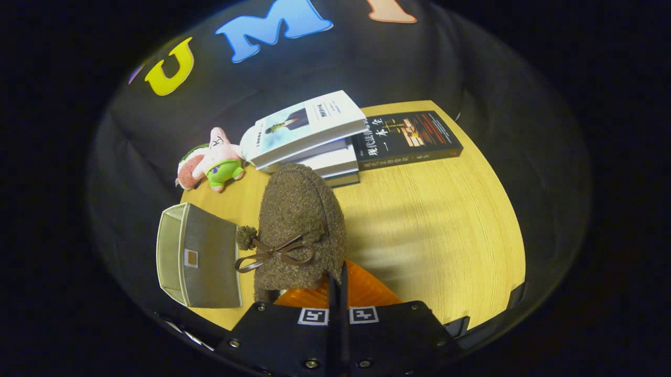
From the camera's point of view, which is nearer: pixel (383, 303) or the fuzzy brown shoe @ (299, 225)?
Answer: pixel (383, 303)
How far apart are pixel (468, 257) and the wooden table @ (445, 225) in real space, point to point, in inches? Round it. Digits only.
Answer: 4
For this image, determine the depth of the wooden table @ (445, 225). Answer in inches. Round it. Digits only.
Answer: 11
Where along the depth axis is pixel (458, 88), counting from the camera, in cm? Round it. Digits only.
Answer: 43
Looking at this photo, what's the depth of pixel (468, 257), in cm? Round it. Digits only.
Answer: 23
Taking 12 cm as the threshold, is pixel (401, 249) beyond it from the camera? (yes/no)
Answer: Yes.
